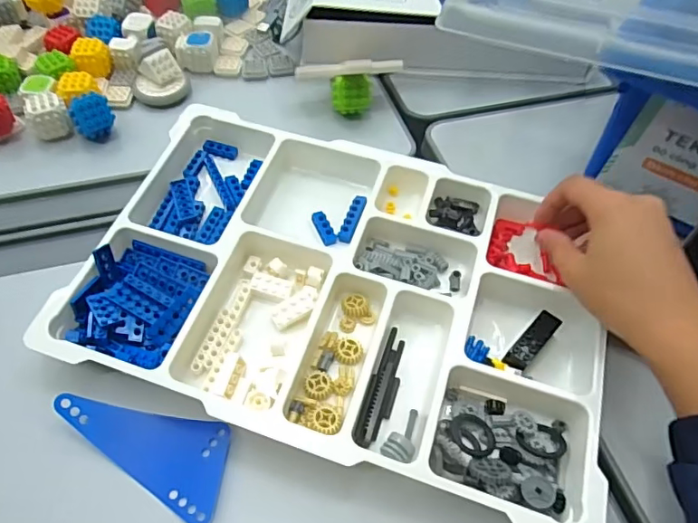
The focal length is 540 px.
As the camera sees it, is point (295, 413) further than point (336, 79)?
No

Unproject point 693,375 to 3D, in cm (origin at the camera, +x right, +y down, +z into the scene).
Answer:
(19.1, 6.6, 32.3)

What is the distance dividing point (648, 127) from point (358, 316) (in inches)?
9.88

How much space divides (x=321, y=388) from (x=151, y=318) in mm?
136

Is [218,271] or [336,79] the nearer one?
[218,271]

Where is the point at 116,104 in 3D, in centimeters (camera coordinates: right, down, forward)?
(-23.5, -15.7, 53.0)

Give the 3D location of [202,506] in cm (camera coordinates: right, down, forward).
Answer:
(-9.3, 15.6, 32.1)

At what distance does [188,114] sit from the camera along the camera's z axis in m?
0.485

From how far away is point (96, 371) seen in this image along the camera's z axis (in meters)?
0.341

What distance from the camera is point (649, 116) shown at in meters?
0.422

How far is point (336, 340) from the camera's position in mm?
384

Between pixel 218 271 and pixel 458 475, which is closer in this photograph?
pixel 458 475

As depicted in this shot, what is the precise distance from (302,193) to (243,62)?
0.655 feet

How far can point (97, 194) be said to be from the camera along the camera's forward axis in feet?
1.636

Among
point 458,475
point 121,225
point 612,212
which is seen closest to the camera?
point 458,475

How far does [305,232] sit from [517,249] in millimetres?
174

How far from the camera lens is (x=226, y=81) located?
1.886 ft

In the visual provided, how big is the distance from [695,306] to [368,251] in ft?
0.692

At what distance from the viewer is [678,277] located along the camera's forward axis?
34.7 cm

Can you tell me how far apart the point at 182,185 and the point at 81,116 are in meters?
0.124

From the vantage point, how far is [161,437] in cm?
33.6

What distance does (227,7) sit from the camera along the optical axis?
0.631 metres

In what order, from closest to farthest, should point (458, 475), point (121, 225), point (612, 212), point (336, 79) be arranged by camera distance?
point (458, 475) < point (612, 212) < point (121, 225) < point (336, 79)
